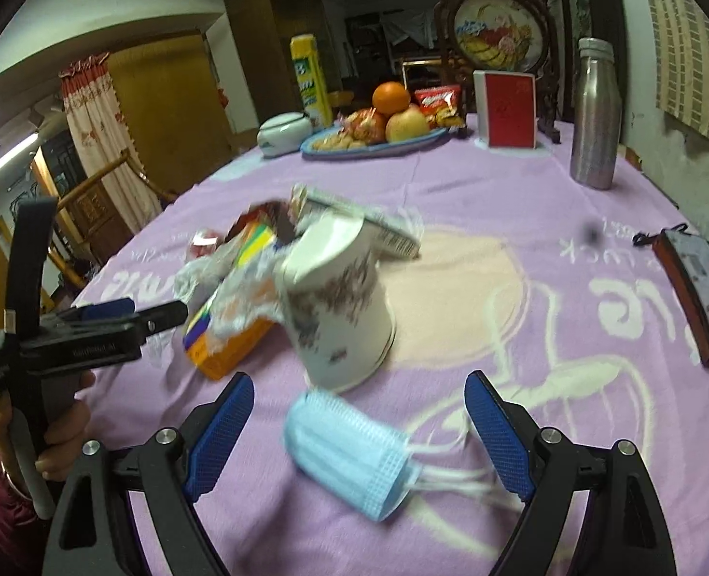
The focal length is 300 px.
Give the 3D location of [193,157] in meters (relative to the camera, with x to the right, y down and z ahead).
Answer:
(-1.278, -1.042, 1.942)

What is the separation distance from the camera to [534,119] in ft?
1.251

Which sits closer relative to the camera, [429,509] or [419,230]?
[429,509]

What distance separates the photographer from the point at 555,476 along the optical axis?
0.049 meters

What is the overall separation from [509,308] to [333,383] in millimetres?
125

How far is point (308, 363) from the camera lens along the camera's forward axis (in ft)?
0.494

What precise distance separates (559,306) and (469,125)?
0.553 meters

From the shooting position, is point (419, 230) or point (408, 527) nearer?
point (408, 527)

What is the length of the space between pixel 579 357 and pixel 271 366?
198mm

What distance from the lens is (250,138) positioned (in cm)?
208.3

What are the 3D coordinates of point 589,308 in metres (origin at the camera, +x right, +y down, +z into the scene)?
(0.167, 0.014, 0.163)

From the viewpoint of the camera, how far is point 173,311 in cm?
16.6

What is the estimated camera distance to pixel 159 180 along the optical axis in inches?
66.05

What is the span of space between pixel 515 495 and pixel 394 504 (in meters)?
0.059

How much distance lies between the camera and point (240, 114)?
2.190 m

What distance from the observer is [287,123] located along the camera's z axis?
58.4cm

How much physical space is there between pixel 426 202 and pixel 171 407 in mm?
311

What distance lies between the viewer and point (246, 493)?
0.400ft

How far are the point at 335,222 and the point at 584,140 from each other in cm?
36.9

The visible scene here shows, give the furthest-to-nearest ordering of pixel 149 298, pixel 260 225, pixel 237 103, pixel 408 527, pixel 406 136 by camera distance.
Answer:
pixel 237 103 > pixel 406 136 > pixel 149 298 > pixel 260 225 > pixel 408 527

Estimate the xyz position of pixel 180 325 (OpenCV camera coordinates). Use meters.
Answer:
(-0.116, 0.024, 0.173)

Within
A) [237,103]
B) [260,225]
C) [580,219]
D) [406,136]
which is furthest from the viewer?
[237,103]

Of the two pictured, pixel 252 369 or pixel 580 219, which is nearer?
pixel 252 369
